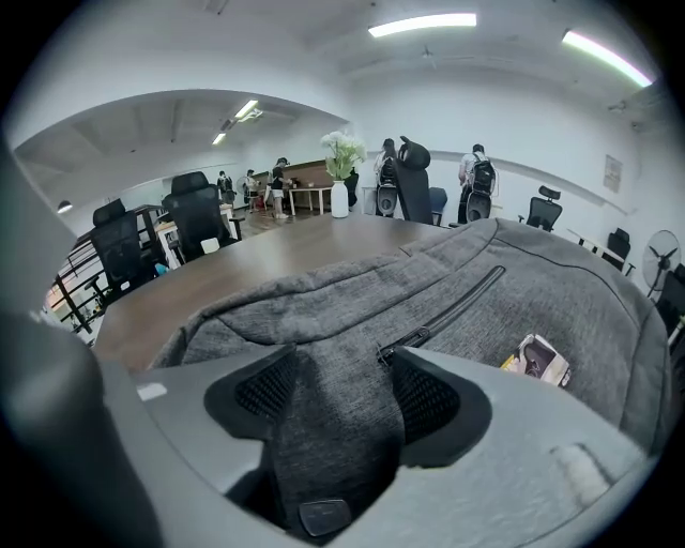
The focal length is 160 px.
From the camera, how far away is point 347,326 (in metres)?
0.108

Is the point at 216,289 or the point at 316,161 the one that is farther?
the point at 316,161

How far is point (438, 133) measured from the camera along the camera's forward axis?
2026 mm

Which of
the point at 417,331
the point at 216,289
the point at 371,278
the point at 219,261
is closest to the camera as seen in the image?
the point at 417,331

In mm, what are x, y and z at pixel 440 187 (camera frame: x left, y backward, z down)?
(-1765, -2472, -1444)

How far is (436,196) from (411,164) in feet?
7.505

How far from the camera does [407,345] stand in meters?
0.098

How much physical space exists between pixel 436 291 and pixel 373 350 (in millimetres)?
75

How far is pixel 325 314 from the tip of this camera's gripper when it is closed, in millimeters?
22

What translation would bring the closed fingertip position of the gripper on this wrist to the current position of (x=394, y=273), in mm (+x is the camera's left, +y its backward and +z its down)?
(-50, -22, -49)

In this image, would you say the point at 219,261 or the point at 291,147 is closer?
the point at 219,261

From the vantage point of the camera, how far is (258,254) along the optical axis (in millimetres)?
316

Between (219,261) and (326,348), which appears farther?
(219,261)

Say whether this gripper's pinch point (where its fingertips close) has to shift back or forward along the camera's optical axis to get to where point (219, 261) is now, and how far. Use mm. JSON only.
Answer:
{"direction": "forward", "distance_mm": 188}

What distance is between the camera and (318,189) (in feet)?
11.408

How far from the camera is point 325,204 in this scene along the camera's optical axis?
386.9 centimetres

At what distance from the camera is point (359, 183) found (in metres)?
3.206

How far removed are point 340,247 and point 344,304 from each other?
22.4cm

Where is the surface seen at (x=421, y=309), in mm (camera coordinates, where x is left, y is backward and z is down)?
(-60, -113, 32)

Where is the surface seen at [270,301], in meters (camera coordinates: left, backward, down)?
(0.055, -0.116, 0.025)

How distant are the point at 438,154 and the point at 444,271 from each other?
3301 millimetres

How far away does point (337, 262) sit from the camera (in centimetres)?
27.3

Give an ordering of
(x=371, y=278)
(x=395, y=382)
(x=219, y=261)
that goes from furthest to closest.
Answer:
(x=219, y=261)
(x=371, y=278)
(x=395, y=382)

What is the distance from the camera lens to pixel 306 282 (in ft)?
0.411

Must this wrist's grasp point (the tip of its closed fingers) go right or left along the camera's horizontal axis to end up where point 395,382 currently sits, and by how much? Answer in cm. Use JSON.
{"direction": "right", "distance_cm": 3.8}

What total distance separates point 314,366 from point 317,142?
4461 millimetres

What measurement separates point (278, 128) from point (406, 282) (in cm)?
547.4
